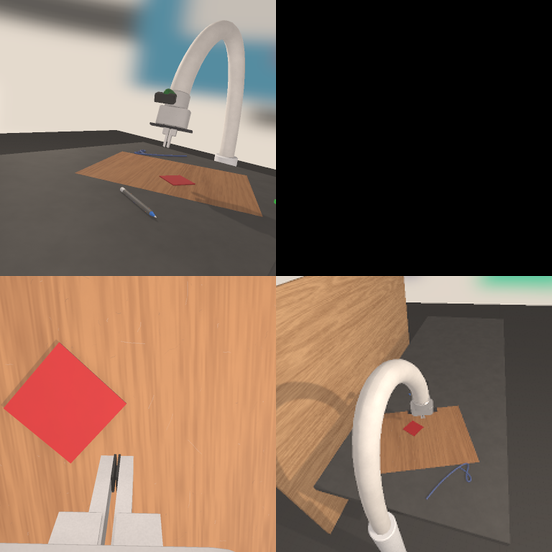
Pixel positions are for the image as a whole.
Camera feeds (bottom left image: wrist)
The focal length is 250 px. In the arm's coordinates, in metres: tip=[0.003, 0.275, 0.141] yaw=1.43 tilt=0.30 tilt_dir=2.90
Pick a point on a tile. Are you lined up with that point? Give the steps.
Tile: pixel (65, 403)
Spot straight below the gripper: (123, 422)
Gap right in the image ≈ -0.048 m
Gap up in the image ≈ 0.015 m
Image right, in the arm's axes = (cos(yaw), sin(yaw)) = (cos(1.43), sin(1.43)) = (0.140, 0.990)
Image up, in the arm's axes = (-sin(yaw), cos(yaw)) = (-0.990, 0.140)
Move = gap right · image right + gap up · image up = -0.048 · (0.140, 0.990) + 0.015 · (-0.990, 0.140) = (-0.022, -0.045) m
New position = tip + move = (0.003, 0.275) + (-0.022, -0.045) = (-0.019, 0.230) m
Length of the move = √((-0.022)² + (-0.045)²) = 0.050 m
Lined up (within 0.02 m)? 0.050 ≥ 0.02, so no
